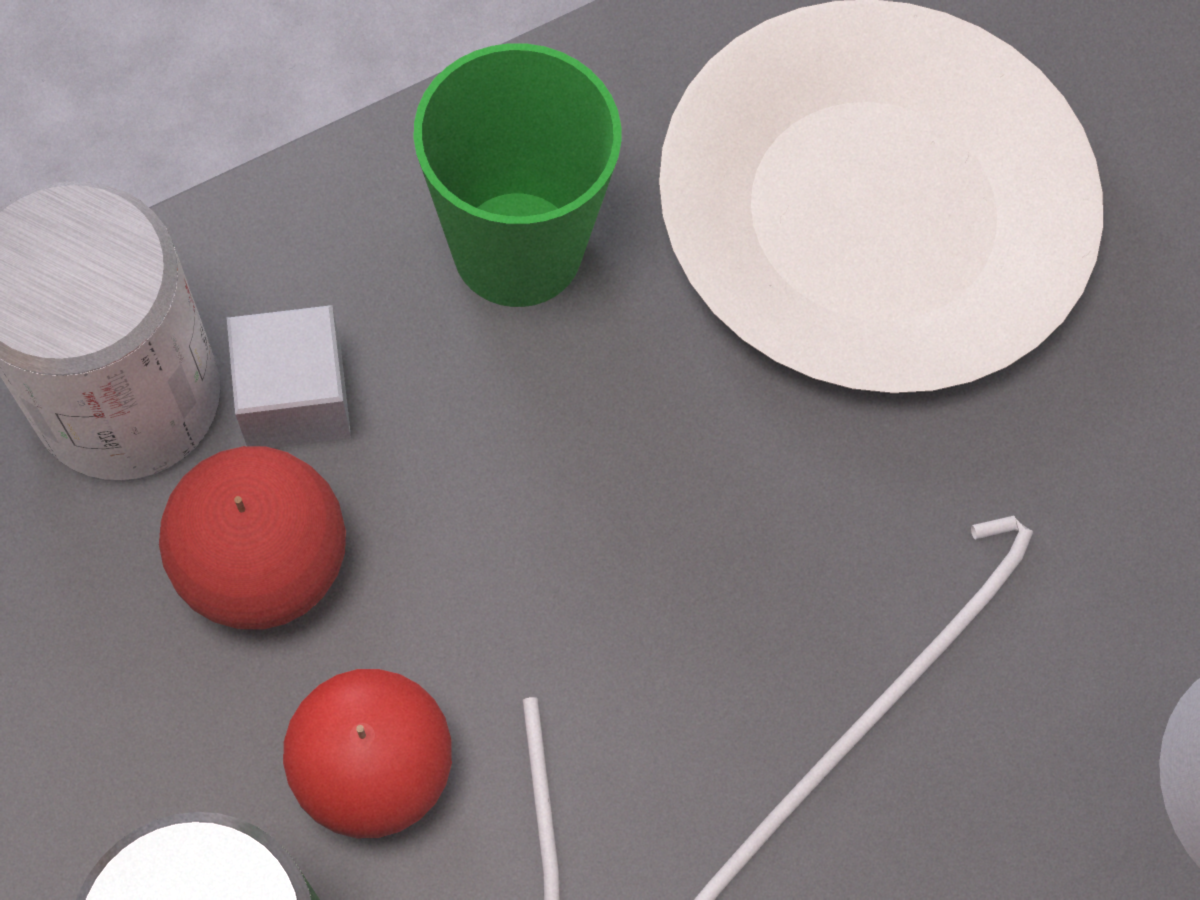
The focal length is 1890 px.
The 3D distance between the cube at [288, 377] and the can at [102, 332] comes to 8.9 centimeters.
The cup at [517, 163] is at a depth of 76.4 centimeters.
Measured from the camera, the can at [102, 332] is 63.6 centimeters away.
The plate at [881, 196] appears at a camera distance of 78.9 centimeters.
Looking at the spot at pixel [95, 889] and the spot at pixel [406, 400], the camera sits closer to the spot at pixel [95, 889].
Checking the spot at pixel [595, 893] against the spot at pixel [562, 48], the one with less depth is the spot at pixel [595, 893].
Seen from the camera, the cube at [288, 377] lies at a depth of 70.8 centimeters.
